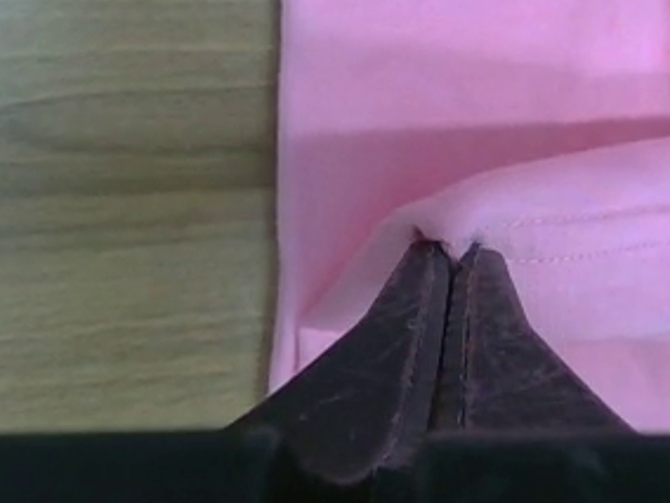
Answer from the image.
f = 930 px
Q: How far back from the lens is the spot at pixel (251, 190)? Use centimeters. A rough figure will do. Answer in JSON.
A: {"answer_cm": 20}
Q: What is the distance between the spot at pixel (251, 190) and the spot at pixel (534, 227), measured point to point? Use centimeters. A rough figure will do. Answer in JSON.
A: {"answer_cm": 6}
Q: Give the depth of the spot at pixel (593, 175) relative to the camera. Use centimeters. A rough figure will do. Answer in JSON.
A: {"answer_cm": 18}
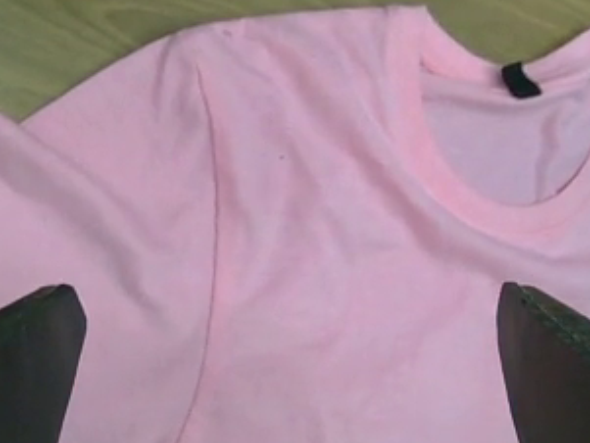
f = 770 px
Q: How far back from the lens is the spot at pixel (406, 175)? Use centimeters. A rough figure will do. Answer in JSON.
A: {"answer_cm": 38}
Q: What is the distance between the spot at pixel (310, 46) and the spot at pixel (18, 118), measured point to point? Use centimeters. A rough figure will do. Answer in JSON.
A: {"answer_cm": 13}
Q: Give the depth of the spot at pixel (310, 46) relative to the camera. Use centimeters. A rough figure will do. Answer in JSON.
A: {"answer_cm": 35}
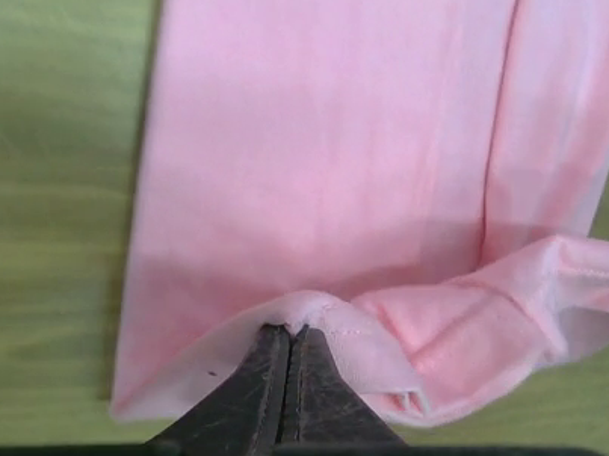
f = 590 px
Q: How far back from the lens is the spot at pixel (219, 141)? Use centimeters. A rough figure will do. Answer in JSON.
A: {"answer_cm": 20}
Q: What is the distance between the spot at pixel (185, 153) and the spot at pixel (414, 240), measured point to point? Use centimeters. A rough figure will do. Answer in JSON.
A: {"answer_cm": 10}
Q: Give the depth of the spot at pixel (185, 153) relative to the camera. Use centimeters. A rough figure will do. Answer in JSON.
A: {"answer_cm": 20}
